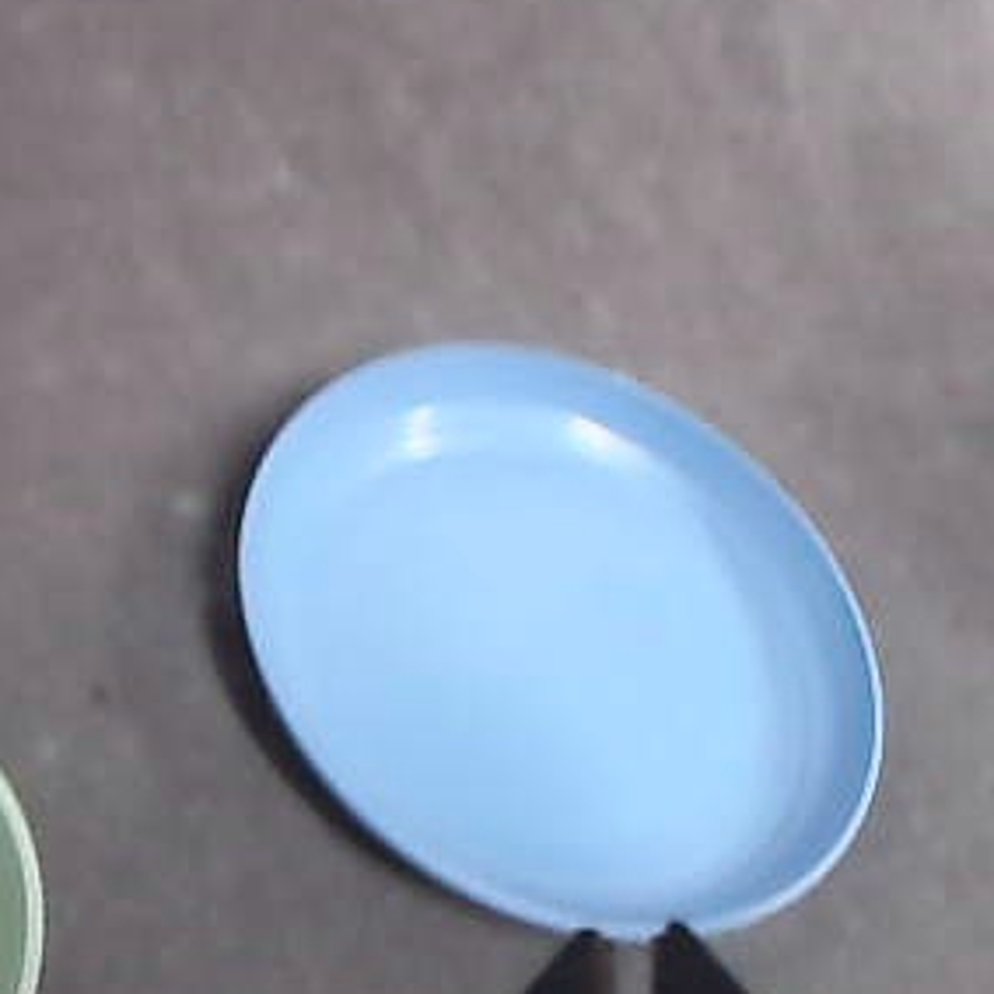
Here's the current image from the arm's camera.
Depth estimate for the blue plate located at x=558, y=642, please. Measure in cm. about 47.4 centimeters
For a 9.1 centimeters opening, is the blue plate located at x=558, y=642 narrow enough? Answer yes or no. no
